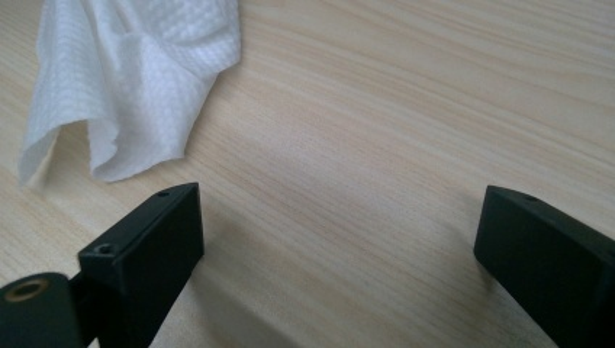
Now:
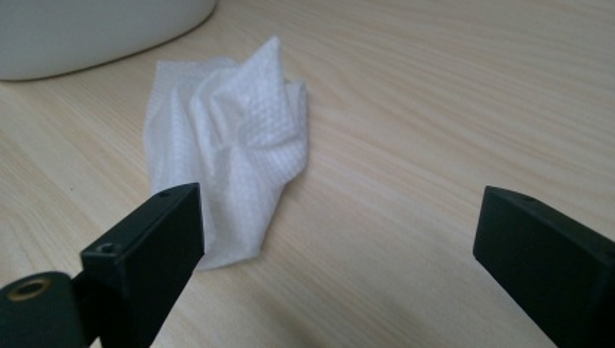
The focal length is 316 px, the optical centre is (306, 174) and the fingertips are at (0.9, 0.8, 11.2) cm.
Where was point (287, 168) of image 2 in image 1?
[215, 62]
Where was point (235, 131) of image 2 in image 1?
[144, 15]
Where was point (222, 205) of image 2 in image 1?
[135, 107]
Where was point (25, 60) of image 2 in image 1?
out of view
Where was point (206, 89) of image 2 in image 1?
out of view
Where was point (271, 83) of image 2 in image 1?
out of view
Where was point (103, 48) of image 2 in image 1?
out of view
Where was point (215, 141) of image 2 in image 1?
[119, 28]
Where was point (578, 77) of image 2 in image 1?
out of view
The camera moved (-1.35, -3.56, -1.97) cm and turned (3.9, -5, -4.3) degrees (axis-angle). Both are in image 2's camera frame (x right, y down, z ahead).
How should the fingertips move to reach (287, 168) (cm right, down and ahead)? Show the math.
In image 1: (215, 62)
Lens distortion: small
Without the rotation = (215, 62) rotated by (-3.9, 5, 4.3) degrees = (253, 82)
Parallax in y = 82 − 168 = -86 px
Pixels from centre = 82 − 174 = -92 px
Depth = (focal length × move down − pixels from centre × move ahead) / parallax = (316 × (-3.56) − (-92) × (-1.97)) / (-86) = (-1124.96 − 181.24) / (-86) = -1306.2 / (-86) = 15.2 cm
Right of the camera = (x − centre x) × depth / focal length = (287 − 306) × 15.2 / 316 = -0.9 cm
Down from the camera = (y − centre y) × depth / focal length = (168 − 174) × 15.2 / 316 = -0.3 cm
From the fingertips = (right, down, depth) − fingertips = (-0.9, -0.3, 15.2) − (0.9, 0.8, 11.2) = (-1.8, -1.1, 4.0) cm
Is that point where the fingertips would close? no
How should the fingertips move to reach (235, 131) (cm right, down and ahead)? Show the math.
In image 1: (144, 15)
Lens distortion: small
Without the rotation = (144, 15) rotated by (-3.9, 5, 4.3) degrees = (192, 37)
Parallax in y = 37 − 131 = -94 px
Pixels from centre = 37 − 174 = -137 px
Depth = (focal length × move down − pixels from centre × move ahead) / parallax = (316 × (-3.56) − (-137) × (-1.97)) / (-94) = (-1124.96 − 269.89) / (-94) = -1394.85 / (-94) = 14.8 cm
Right of the camera = (x − centre x) × depth / focal length = (235 − 306) × 14.8 / 316 = -3.3 cm
Down from the camera = (y − centre y) × depth / focal length = (131 − 174) × 14.8 / 316 = -2.0 cm
From the fingertips = (right, down, depth) − fingertips = (-3.3, -2.0, 14.8) − (0.9, 0.8, 11.2) = (-4.2, -2.8, 3.6) cm
Is that point where the fingertips would close? no
